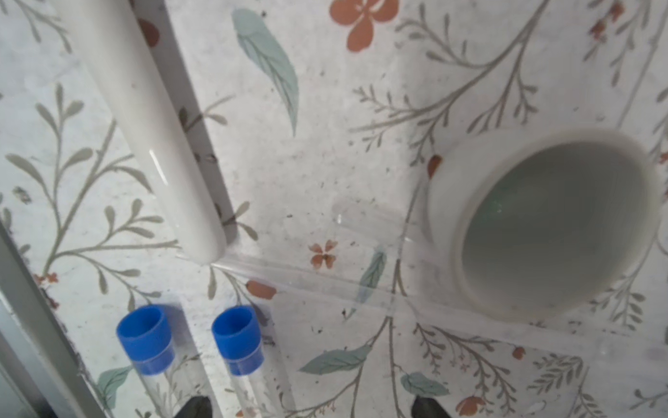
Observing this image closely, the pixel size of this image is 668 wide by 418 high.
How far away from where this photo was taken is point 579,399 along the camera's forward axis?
0.150m

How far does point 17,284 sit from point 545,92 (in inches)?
7.15

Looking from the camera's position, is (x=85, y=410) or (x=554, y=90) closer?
(x=554, y=90)

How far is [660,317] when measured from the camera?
0.451ft

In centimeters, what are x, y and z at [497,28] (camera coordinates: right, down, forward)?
(4.4, -4.5, 9.4)

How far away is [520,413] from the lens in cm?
15.0

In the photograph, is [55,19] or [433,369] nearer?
[55,19]

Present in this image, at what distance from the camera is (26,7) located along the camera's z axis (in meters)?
0.080

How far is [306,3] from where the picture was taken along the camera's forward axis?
0.284ft

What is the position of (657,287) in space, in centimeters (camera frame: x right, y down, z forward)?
(12.4, 2.9, 13.2)

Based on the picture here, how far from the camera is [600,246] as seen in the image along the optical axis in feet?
0.271

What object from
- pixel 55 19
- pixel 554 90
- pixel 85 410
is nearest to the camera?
pixel 55 19

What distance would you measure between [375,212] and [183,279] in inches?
2.75

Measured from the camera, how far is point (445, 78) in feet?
0.317

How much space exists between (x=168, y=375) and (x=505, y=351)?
13.8 centimetres

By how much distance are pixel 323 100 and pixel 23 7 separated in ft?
0.259

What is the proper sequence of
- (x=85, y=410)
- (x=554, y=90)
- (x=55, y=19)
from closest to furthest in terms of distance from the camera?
(x=55, y=19)
(x=554, y=90)
(x=85, y=410)

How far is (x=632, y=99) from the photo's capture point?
10.5 cm

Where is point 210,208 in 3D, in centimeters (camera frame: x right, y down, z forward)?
(-3.7, 0.0, 9.4)

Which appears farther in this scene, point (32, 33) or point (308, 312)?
point (308, 312)

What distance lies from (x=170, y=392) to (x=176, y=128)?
0.336 feet

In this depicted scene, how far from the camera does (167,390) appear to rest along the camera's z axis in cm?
12.5

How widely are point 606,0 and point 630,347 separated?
127mm
